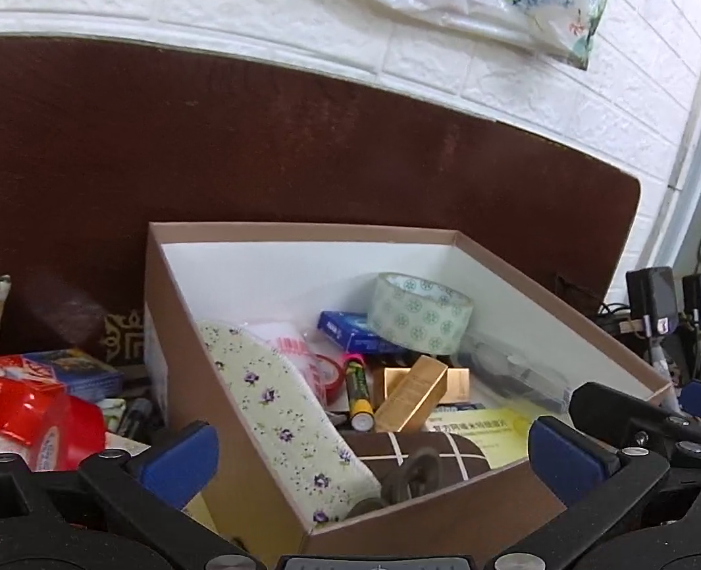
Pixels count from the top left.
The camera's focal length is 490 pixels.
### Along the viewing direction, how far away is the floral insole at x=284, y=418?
The floral insole at x=284, y=418 sits about 11.4 inches away.

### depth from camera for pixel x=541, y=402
Roughly 15.2 inches from the viewpoint.

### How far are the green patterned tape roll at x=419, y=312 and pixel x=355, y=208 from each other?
Close to 4.2 inches.

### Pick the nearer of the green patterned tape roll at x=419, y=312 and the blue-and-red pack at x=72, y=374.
Pretty sure it's the blue-and-red pack.

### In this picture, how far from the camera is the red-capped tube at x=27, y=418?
Roughly 9.3 inches.

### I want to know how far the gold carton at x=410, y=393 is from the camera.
13.8 inches from the camera.

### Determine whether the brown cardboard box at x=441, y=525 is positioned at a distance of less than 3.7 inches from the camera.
nope

